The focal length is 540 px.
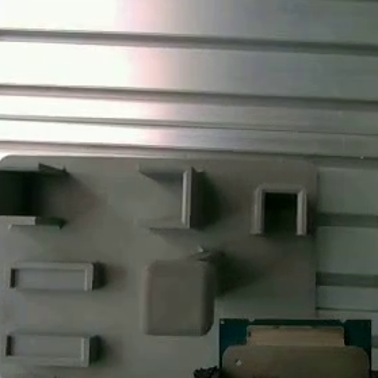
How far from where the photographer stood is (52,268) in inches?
14.19

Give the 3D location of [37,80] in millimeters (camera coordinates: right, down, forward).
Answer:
(-104, -76, 390)

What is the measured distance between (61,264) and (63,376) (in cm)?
7.3

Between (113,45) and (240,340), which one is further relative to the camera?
(113,45)

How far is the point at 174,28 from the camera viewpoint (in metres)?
0.38

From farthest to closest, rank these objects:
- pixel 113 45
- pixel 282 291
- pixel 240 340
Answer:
pixel 113 45 > pixel 282 291 > pixel 240 340

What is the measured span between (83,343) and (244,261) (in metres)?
0.11

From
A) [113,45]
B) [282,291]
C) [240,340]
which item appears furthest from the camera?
[113,45]

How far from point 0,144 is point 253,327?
28.2 centimetres

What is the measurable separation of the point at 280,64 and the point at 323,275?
0.480ft

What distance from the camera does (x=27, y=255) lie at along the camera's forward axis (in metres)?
0.37

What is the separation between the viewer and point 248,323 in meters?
0.17

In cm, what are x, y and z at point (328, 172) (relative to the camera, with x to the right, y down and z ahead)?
(9.4, -1.1, 35.4)

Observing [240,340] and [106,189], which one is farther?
[106,189]

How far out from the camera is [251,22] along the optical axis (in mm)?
370

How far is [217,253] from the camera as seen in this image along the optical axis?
1.145ft

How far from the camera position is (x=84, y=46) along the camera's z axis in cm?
38.7

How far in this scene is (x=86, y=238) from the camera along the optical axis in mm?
369

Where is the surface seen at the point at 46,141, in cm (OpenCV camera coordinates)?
(-9.6, -3.3, 38.6)

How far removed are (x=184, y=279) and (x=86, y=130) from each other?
19.2 cm

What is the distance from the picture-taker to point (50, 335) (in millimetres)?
359

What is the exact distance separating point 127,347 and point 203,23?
224 mm
